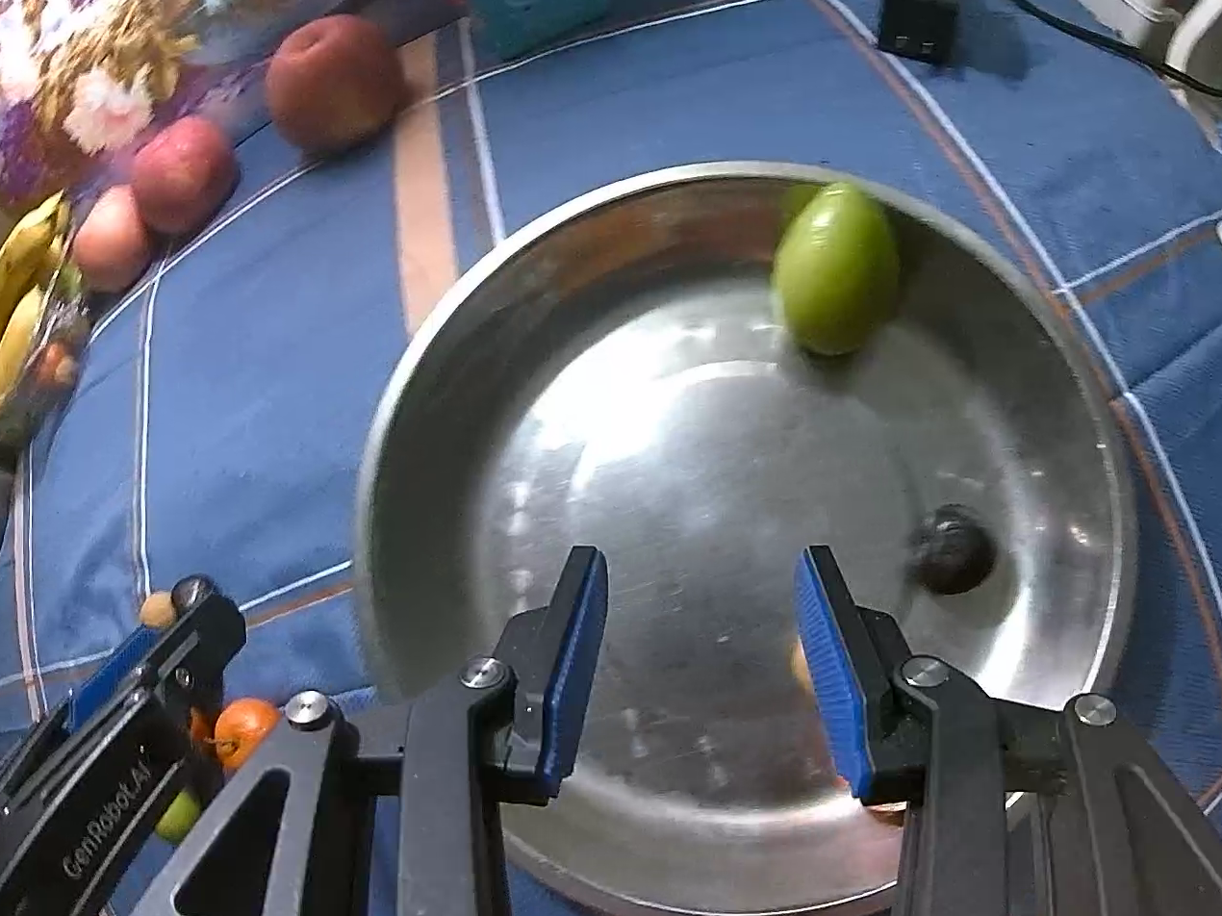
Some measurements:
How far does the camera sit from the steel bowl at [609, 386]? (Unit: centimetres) About 19.8cm.
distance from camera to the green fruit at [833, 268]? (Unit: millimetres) About 163mm.
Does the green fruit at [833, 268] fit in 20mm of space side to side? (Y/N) N.
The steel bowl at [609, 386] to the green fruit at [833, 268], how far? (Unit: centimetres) About 8.4cm.
